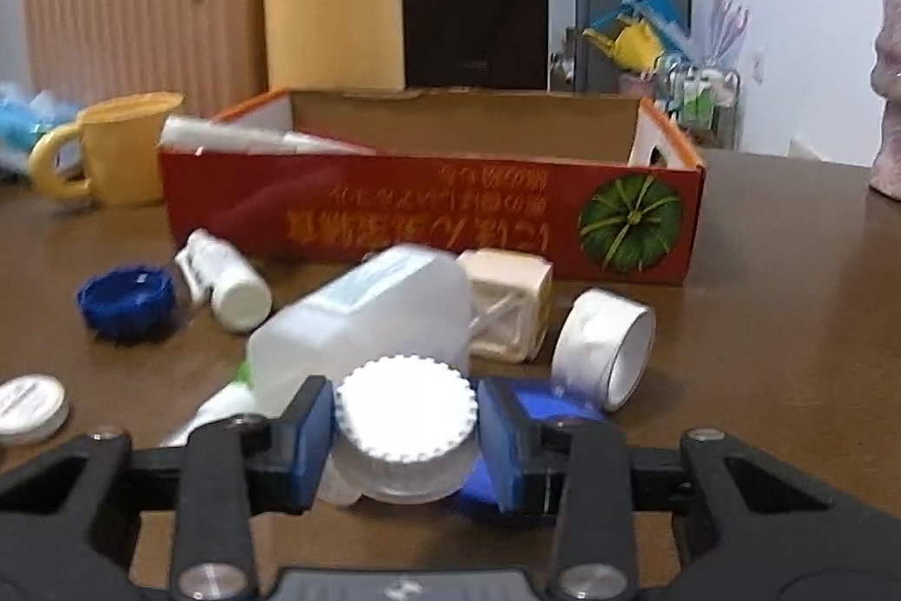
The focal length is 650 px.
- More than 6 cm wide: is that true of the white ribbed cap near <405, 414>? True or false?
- false
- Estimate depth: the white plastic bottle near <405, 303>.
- From the lens, the white plastic bottle near <405, 303> is about 21.9 cm away.
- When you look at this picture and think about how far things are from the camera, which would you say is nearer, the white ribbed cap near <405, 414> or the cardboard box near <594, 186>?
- Out of the white ribbed cap near <405, 414> and the cardboard box near <594, 186>, closest to the camera is the white ribbed cap.
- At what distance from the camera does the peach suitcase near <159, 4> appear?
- From the lens, the peach suitcase near <159, 4> is about 60.4 cm away.
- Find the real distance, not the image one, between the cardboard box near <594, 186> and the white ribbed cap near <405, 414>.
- The distance separating the cardboard box near <594, 186> and the white ribbed cap near <405, 414> is roughly 23.9 cm.
